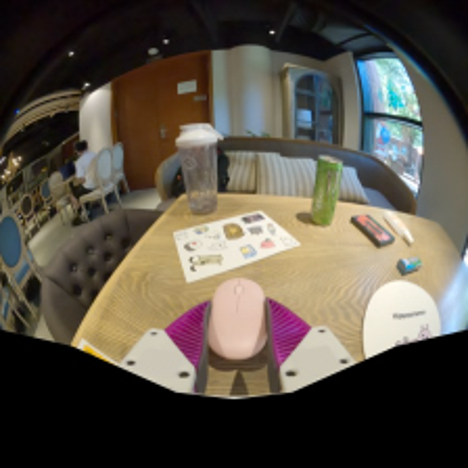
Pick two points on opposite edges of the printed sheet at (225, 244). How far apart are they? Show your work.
True size ≈ 21.5 cm
Edge pixels: (179, 258), (282, 228)
Size in pixels = √((282 - 179)² + (258 - 228)²) = 107 px
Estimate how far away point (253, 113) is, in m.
2.30
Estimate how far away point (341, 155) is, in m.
1.18
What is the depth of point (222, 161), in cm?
128.3
